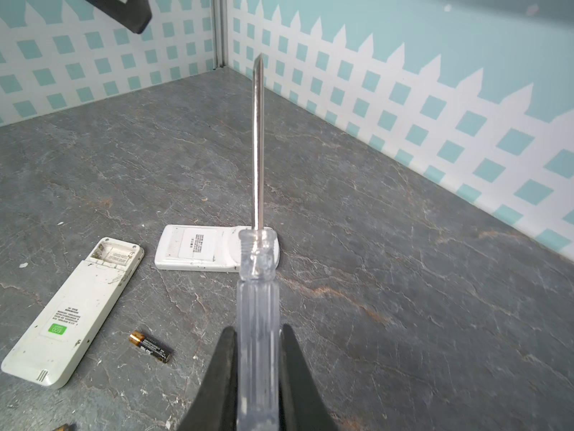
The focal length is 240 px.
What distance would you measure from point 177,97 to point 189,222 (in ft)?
1.194

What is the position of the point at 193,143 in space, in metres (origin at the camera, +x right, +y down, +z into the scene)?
(-0.178, -0.128, 0.432)

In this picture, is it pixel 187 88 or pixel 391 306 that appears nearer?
pixel 391 306

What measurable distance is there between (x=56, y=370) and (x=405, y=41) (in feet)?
1.987

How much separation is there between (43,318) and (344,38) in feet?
1.993

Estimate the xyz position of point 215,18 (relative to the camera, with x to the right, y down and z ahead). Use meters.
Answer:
(-0.203, -0.521, 0.643)

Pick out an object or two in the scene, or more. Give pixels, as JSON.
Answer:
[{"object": "clear-handled screwdriver", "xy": [258, 291]}]

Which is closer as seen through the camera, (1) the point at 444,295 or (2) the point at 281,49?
(1) the point at 444,295

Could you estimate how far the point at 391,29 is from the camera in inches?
16.77

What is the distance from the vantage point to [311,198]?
1.268ft

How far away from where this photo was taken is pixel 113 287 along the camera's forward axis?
0.779ft

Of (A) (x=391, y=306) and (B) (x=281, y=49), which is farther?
(B) (x=281, y=49)

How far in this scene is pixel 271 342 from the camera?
0.078m

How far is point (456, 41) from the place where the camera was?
15.13 inches

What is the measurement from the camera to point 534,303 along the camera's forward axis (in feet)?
1.084

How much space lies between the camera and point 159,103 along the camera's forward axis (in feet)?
1.648

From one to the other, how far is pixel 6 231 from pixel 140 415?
28.1 cm

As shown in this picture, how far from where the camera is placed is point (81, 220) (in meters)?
0.295
